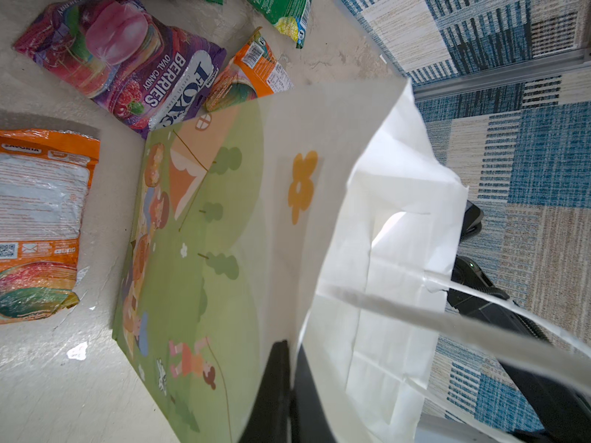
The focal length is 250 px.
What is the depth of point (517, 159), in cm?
60.2
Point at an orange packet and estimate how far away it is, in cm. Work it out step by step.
Location: (19, 176)
Edge pixels: (23, 130), (23, 320)
Span in pixels = 320 − 130 = 190 px
Physical span ≈ 14.4 cm
Depth = focal length × physical span ÷ span in pixels = 250 × 14.4 ÷ 190 = 18.9 cm
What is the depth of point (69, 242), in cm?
21.8
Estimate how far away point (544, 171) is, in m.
0.566
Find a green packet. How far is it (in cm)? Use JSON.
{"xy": [292, 20], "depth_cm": 36.3}
